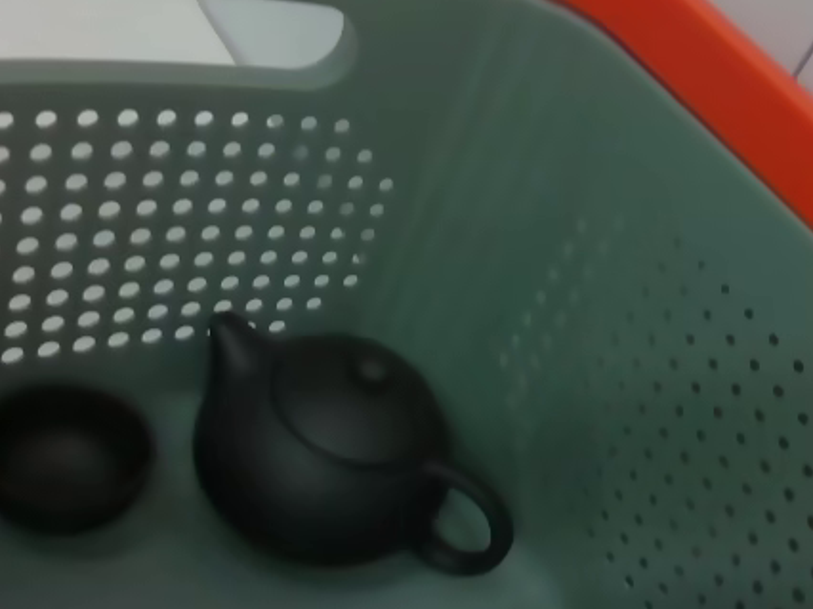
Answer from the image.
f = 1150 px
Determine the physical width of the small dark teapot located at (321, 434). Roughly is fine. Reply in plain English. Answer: To grasp the small dark teapot located at (321, 434), the gripper must open about 9 centimeters.
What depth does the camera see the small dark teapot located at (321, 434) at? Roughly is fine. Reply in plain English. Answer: The camera is separated from the small dark teapot located at (321, 434) by 35 centimeters.
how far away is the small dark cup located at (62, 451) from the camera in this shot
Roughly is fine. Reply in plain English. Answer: The small dark cup located at (62, 451) appears at a camera distance of 34 centimeters.
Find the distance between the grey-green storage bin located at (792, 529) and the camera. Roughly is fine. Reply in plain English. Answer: Seen from the camera, the grey-green storage bin located at (792, 529) lies at a depth of 32 centimeters.
